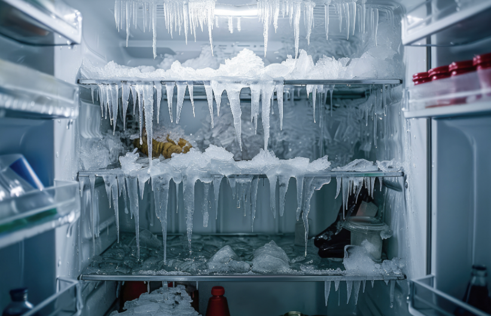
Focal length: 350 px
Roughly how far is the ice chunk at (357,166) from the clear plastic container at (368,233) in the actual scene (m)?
Around 0.104m, point to point.
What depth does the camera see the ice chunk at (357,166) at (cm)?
Roughly 53.0cm from the viewpoint.
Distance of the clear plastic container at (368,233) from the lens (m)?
Maybe 0.536m.
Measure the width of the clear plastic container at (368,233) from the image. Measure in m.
Somewhere near 0.063m.
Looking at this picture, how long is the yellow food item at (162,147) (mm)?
I'd put the yellow food item at (162,147) at 99mm.
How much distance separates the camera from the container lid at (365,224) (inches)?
Depth: 21.5in.
